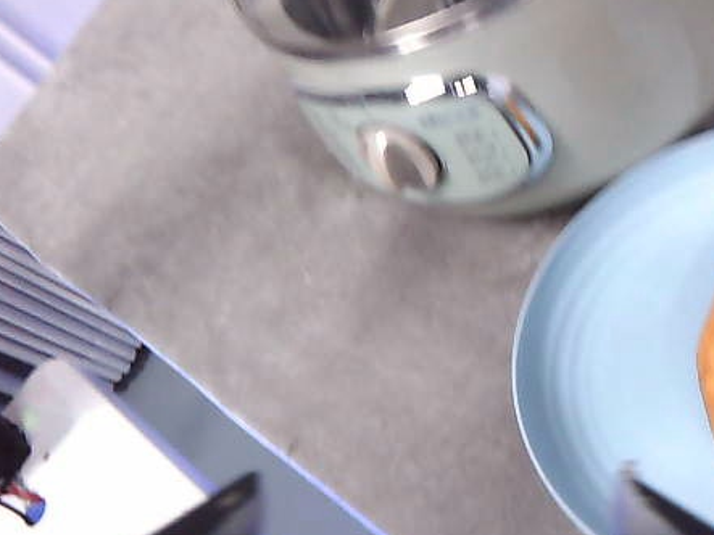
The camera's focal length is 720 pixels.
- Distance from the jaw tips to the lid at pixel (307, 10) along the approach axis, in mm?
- 269 millimeters
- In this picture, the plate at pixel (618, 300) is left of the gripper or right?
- right
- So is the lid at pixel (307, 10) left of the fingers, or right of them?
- left
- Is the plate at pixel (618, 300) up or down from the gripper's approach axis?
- down
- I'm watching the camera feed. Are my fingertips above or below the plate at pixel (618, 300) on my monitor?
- below
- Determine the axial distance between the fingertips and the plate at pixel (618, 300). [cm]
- 19.9 centimeters
